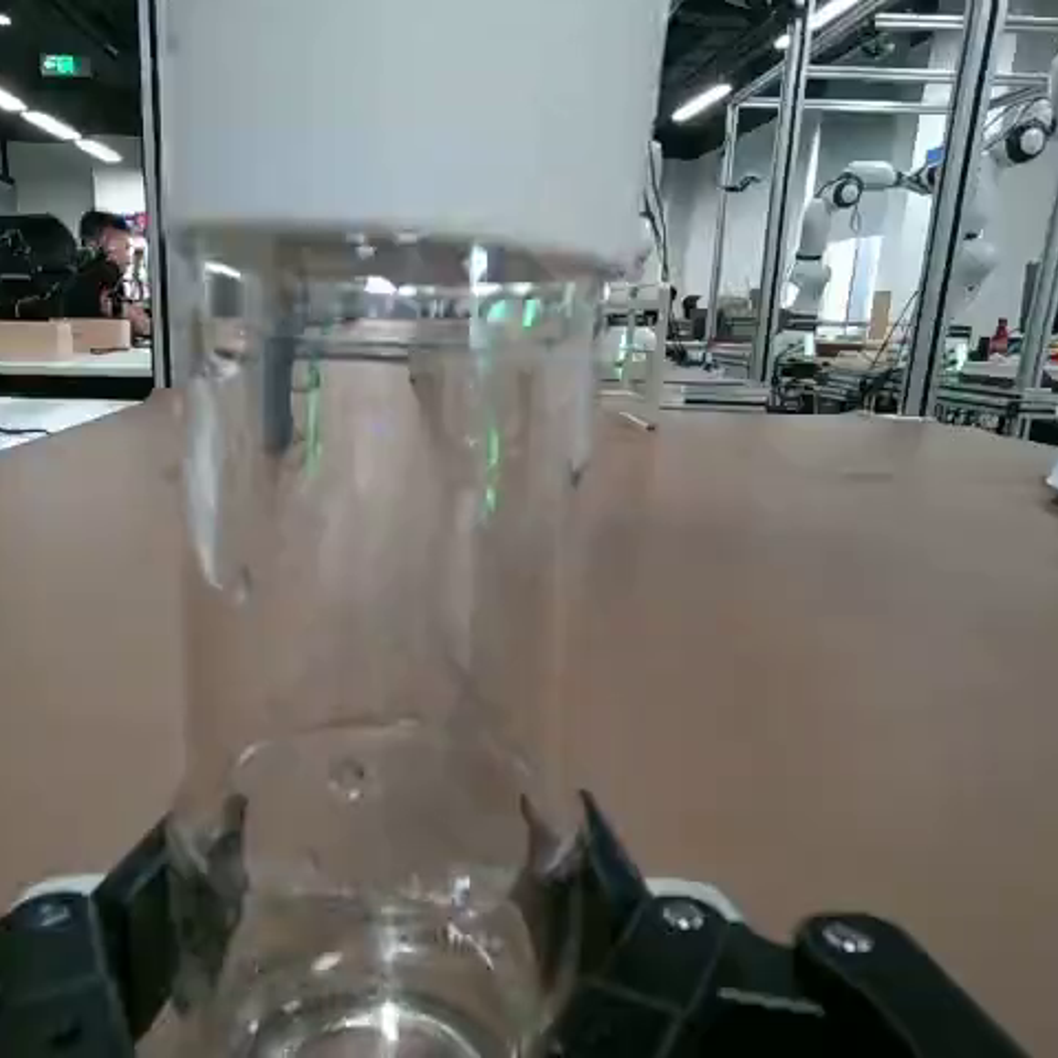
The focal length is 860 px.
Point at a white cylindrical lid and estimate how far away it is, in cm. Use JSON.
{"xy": [481, 120], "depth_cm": 7.7}
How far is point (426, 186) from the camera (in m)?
0.077
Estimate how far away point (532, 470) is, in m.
0.094
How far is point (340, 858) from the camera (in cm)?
10.0
